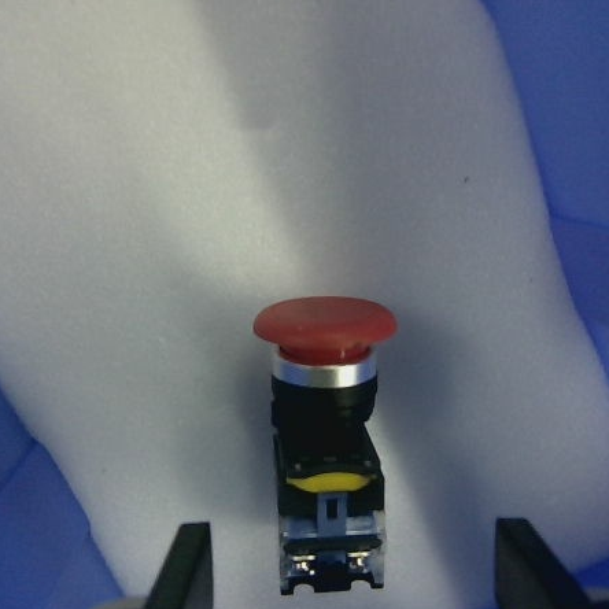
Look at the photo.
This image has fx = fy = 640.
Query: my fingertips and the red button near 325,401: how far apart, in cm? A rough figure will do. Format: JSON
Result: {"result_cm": 4}
